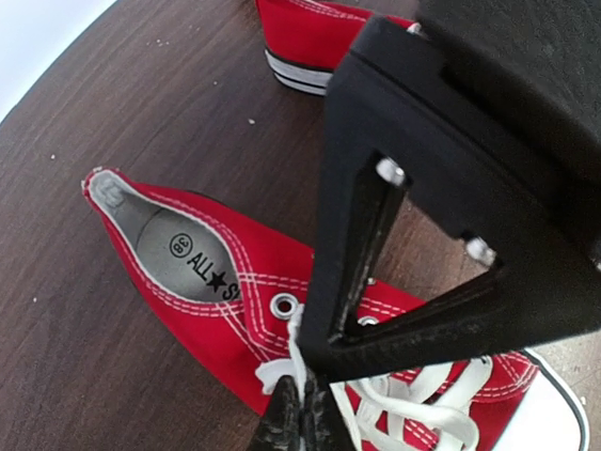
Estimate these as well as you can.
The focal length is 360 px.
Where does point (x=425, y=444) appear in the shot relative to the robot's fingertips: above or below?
In the shot, point (x=425, y=444) is below the robot's fingertips.

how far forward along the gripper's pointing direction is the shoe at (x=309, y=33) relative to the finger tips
Something like 159 mm.

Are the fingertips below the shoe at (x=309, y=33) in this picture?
Yes.

